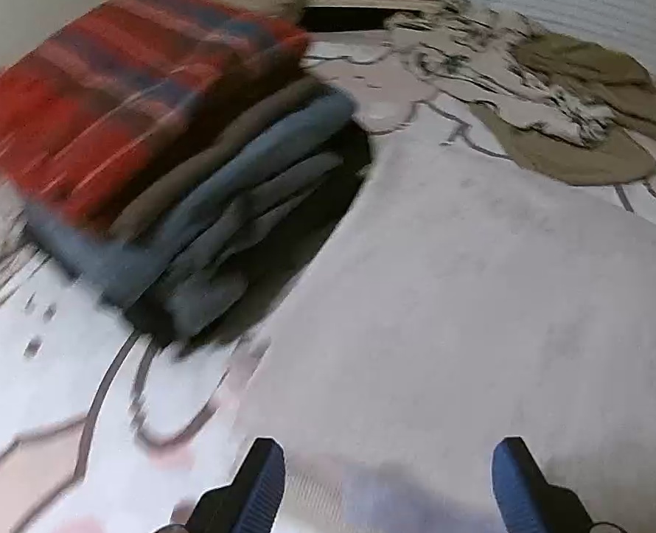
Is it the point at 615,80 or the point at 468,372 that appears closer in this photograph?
the point at 468,372

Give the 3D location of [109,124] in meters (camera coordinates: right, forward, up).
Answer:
(-0.170, 0.309, 0.113)

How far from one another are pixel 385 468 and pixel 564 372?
111mm

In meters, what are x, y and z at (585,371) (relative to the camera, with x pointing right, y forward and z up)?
(0.136, 0.208, -0.053)

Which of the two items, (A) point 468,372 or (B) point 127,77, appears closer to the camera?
(A) point 468,372

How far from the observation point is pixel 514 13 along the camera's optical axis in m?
0.795

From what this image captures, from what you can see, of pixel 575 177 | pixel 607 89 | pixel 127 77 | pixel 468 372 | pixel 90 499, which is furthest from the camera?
pixel 607 89

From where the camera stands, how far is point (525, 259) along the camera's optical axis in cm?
25.8

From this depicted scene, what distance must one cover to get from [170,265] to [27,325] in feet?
0.845

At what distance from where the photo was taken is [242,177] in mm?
329

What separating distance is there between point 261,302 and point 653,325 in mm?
277

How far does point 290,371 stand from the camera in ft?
0.910

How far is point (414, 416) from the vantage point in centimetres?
22.9

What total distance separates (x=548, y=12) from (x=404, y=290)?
879 millimetres

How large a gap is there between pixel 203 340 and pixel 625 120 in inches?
28.51

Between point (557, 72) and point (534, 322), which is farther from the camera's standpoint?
point (557, 72)

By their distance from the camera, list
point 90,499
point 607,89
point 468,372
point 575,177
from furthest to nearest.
point 607,89, point 575,177, point 90,499, point 468,372

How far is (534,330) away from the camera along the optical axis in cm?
23.0

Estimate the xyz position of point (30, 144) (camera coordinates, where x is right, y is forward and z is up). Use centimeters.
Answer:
(-25.2, 31.2, 11.0)

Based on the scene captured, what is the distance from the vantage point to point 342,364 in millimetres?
263

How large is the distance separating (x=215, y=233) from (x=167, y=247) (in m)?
0.037

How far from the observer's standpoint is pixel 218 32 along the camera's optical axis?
14.30 inches

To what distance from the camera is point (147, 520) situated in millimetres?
270
